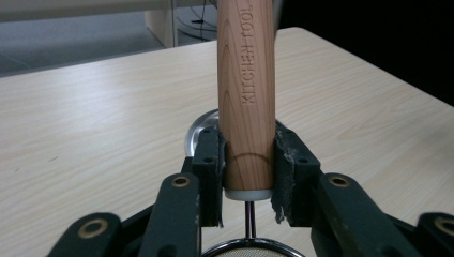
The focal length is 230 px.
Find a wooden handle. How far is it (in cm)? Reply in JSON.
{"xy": [244, 15], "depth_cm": 9.0}
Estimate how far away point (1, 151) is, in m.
0.260
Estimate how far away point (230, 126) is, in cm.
9.3
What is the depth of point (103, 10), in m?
1.219
